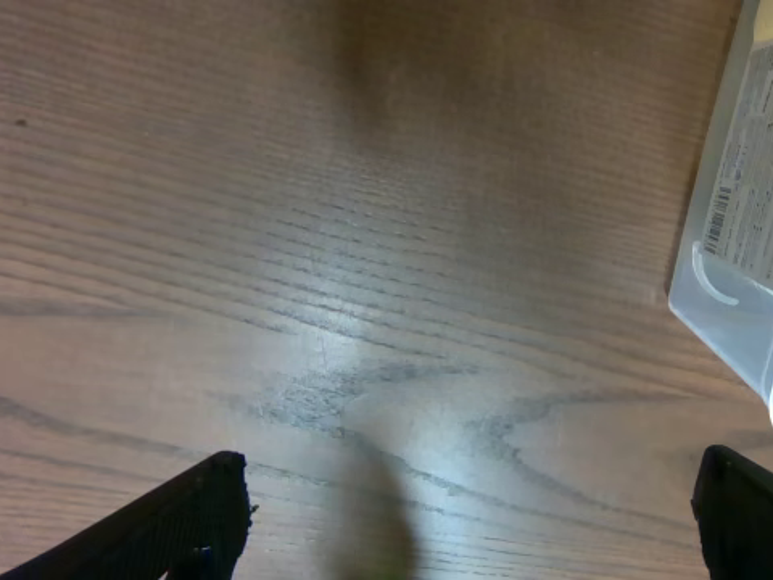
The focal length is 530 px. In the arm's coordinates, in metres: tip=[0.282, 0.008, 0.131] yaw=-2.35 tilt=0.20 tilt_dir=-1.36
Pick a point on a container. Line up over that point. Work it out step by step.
Container: at (770, 292)
Going straight down, the gripper lands at: (422, 276)
Gap right in the image ≈ 0.105 m
Gap up in the image ≈ 0.013 m (measured parallel to the ground, though from here the point appears below the landing spot)
Image right, in the arm's axes = (cos(yaw), sin(yaw)) = (cos(-2.35), sin(-2.35)) = (-0.703, -0.711)
Image up, in the arm's axes = (-sin(yaw), cos(yaw)) = (0.711, -0.703)
Move = gap right × image right + gap up × image up = 0.105 × (-0.703, -0.711) + 0.013 × (0.711, -0.703) = (-0.065, -0.084) m
Target = tip + move = (0.282, 0.008) + (-0.065, -0.084) = (0.217, -0.076) m
Length of the move = √((-0.065)² + (-0.084)²) = 0.106 m
Lined up to begin with (within 0.02 m)? 0.106 ≥ 0.02, so no
